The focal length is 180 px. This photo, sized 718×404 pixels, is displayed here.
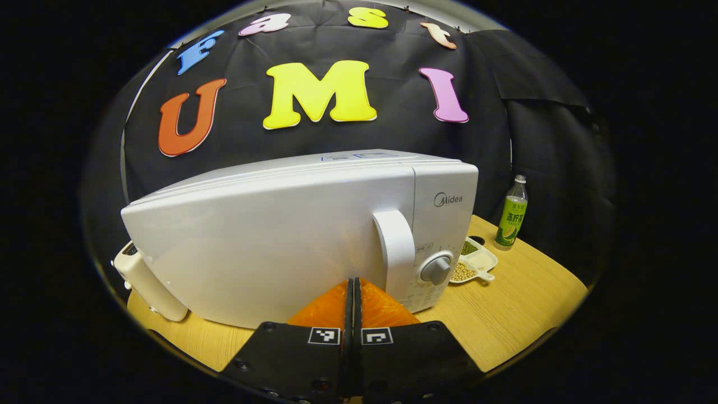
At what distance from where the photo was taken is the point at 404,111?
0.516 meters

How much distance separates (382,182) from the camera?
0.393ft

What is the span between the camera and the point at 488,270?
0.939ft

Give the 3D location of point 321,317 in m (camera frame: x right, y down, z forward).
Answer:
(-0.021, 0.074, 0.084)

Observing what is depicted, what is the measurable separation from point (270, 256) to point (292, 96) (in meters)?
0.552

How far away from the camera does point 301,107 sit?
1.493ft

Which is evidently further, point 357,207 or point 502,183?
point 502,183

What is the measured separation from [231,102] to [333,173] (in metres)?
0.583

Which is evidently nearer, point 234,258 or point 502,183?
point 234,258

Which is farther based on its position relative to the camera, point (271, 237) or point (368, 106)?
point (368, 106)

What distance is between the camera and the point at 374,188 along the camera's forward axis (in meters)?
0.120

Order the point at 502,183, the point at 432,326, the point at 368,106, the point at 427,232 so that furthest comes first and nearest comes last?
the point at 502,183 → the point at 368,106 → the point at 427,232 → the point at 432,326

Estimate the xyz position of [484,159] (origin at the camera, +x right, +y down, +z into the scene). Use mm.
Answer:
(558, -234, 621)

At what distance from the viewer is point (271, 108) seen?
42.6cm

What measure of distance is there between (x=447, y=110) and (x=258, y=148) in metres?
0.678

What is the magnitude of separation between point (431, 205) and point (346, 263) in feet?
0.286

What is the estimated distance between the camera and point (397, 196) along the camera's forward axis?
126 mm

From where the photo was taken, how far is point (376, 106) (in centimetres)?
50.4

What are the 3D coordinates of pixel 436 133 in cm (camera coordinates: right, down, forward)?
(27.8, -29.2, 54.5)

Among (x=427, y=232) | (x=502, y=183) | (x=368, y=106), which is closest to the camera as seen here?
(x=427, y=232)

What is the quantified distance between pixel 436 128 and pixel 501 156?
0.443 meters

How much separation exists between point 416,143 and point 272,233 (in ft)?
1.873

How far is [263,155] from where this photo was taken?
0.464m
